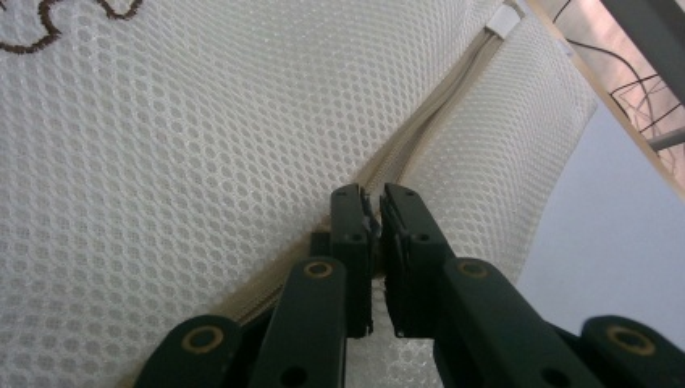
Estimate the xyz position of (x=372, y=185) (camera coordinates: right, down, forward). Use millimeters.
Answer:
(9, -3, 109)

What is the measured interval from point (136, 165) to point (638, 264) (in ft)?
0.784

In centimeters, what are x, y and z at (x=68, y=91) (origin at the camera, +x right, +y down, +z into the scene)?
(-7.2, -2.7, 9.1)

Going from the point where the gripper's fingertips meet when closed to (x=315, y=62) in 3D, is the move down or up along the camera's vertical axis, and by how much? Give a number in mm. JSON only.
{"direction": "up", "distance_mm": 51}

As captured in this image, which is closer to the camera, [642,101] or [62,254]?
[62,254]

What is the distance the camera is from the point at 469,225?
0.109m

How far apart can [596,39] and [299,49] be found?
1.981 meters

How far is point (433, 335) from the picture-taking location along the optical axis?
7.6cm

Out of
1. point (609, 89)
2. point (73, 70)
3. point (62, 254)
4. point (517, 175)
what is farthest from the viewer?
point (609, 89)

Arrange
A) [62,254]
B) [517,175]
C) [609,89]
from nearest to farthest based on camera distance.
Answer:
[62,254] < [517,175] < [609,89]

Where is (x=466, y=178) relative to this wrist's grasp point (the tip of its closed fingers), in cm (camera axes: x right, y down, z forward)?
(3.3, -1.2, 0.5)

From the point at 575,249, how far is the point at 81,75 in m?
0.208

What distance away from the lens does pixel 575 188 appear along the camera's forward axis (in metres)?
0.183

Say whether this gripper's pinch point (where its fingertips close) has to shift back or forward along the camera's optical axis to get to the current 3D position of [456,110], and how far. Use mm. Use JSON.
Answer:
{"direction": "forward", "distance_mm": 30}

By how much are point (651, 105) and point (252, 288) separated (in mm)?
2132

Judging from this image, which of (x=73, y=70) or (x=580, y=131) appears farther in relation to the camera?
(x=580, y=131)

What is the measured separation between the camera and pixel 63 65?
91mm

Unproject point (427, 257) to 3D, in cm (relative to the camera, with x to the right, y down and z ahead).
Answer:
(1.8, 1.3, 7.3)

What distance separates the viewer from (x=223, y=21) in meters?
0.118

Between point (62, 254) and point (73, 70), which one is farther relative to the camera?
point (73, 70)

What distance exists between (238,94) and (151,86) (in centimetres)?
3.0

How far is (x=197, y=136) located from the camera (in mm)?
89

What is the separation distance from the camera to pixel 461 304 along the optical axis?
60mm

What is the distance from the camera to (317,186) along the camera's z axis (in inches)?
3.94

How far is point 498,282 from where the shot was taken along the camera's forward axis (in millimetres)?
65

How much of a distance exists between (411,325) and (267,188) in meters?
0.049

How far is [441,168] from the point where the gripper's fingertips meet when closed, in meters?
0.030
